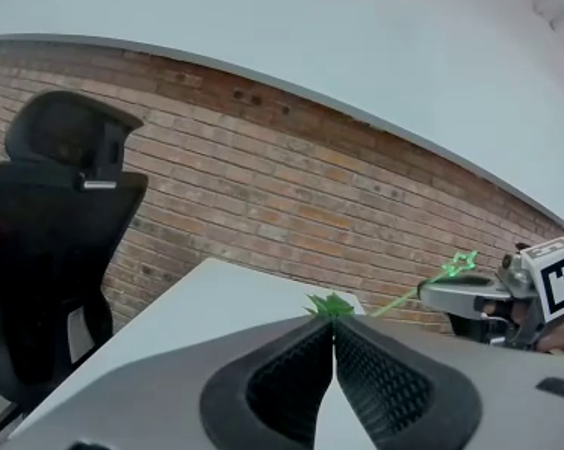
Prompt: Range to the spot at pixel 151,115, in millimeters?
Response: around 816 millimeters

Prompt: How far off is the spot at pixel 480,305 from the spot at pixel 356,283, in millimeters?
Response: around 772 millimeters

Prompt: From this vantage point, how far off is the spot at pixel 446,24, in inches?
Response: around 23.4 inches

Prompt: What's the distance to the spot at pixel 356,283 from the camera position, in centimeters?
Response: around 94.2 centimeters

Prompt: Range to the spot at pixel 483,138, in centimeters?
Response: around 68.8 centimeters

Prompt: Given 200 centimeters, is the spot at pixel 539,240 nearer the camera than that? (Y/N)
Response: Y

